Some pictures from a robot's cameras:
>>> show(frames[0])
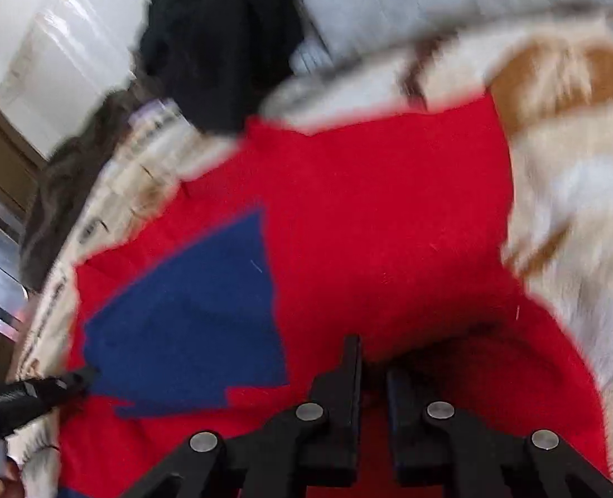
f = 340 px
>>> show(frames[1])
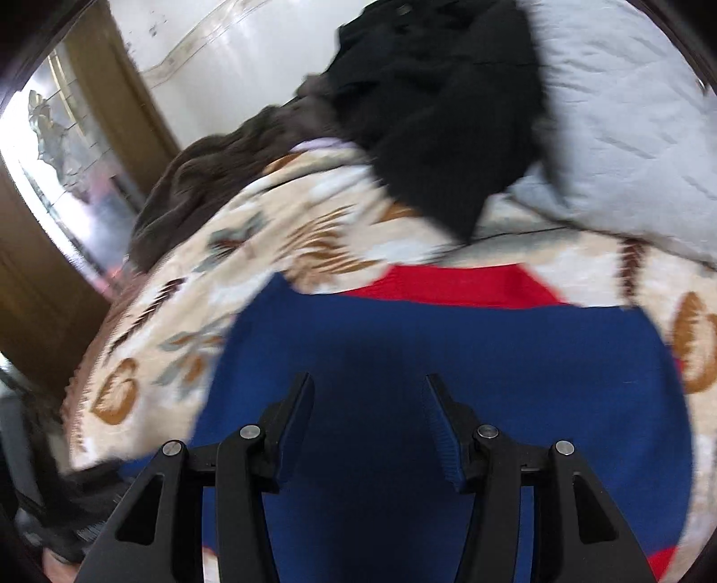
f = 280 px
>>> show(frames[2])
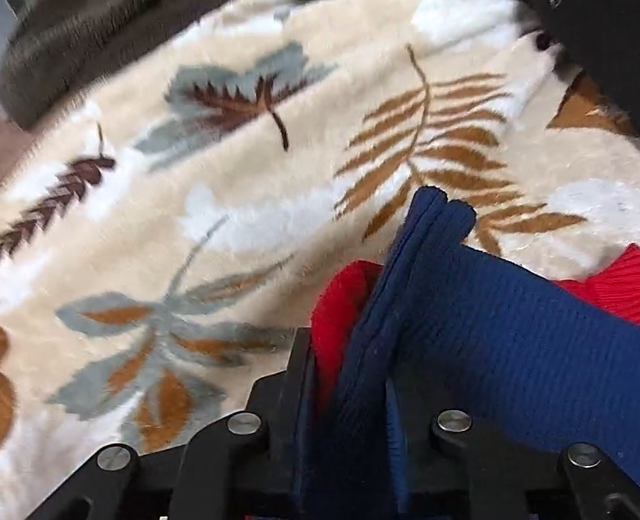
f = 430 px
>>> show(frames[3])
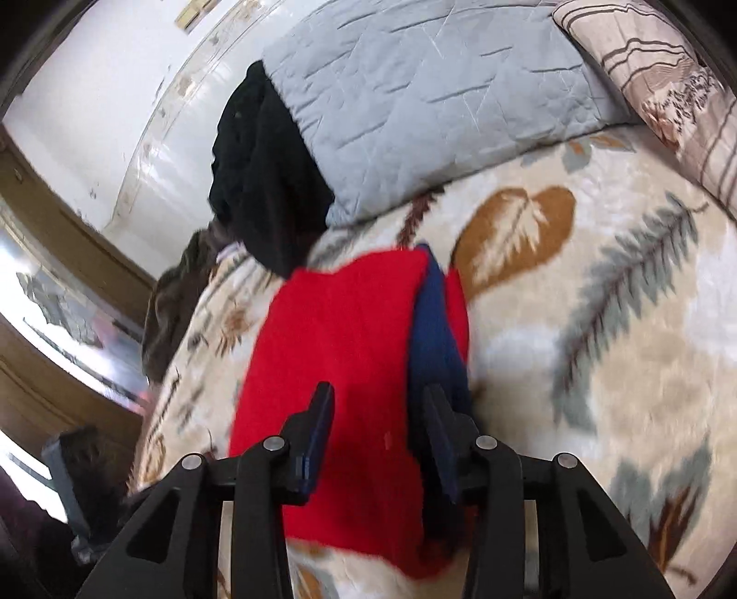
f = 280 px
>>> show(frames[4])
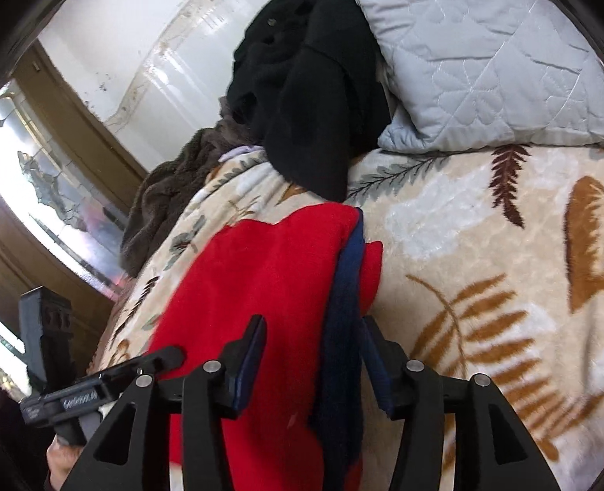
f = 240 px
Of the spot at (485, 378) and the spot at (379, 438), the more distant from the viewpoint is the spot at (379, 438).
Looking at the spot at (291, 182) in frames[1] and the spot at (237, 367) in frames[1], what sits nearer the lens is the spot at (237, 367) in frames[1].
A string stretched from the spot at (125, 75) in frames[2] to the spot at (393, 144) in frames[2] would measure 0.280m.
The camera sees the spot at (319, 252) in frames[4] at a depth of 0.164m.
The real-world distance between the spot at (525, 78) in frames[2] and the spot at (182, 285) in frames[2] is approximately 0.256m.
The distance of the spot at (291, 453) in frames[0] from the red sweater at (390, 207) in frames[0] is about 0.111m.
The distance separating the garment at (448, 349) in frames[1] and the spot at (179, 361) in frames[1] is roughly 0.304m.
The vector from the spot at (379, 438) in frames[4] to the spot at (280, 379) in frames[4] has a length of 0.079m.
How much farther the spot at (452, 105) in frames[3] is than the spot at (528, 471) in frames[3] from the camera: 0.187m.
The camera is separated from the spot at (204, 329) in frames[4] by 0.178m.
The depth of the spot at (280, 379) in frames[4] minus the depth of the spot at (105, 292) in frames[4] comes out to -0.651m.
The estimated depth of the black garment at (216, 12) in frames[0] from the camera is 0.313m.
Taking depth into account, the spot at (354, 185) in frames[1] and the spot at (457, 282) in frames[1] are 0.259m apart.
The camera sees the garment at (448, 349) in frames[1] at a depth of 0.183m.
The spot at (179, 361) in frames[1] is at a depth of 0.280m.
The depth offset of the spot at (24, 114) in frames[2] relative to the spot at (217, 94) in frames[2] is 0.072m.
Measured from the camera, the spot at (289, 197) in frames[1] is 0.403m away.
